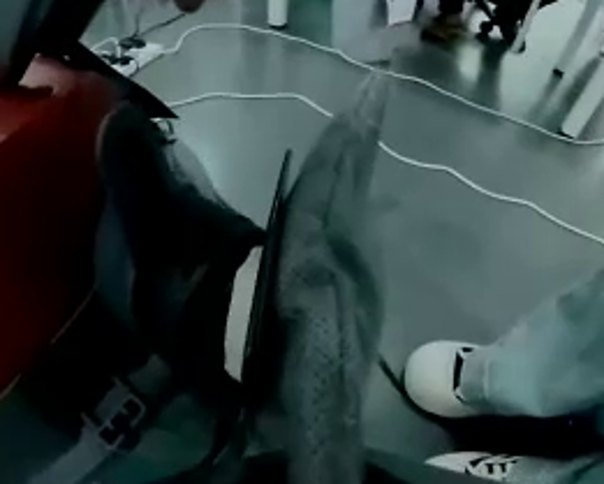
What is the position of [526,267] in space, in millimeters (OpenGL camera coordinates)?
(456, -44, -632)

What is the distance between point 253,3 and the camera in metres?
1.469

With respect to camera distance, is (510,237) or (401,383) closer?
(401,383)

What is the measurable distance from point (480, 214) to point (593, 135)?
757mm

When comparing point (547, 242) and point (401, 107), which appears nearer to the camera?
point (547, 242)

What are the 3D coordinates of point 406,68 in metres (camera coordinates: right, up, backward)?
(0.346, 0.593, -1.103)

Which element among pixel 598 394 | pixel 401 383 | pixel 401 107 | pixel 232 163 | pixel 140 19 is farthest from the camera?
pixel 140 19

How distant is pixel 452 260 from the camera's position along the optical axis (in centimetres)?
63.3

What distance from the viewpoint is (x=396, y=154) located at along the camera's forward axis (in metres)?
0.810

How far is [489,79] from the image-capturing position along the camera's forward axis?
1133 millimetres

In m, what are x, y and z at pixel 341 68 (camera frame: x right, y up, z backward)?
(0.121, 0.556, -1.061)

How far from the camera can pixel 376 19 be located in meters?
0.961

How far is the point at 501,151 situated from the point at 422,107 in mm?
254

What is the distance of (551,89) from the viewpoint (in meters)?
1.167

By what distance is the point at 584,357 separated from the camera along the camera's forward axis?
29.2cm

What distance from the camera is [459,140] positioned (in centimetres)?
86.8

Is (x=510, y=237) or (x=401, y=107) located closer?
(x=510, y=237)

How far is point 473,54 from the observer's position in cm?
126.9

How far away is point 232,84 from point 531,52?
4.699 feet

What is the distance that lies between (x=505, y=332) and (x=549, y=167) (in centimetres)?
57.5

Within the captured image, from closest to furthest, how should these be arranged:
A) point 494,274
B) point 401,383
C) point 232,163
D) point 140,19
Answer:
point 401,383 < point 494,274 < point 232,163 < point 140,19

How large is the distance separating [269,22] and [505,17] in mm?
1119

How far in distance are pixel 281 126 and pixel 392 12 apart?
49.1cm
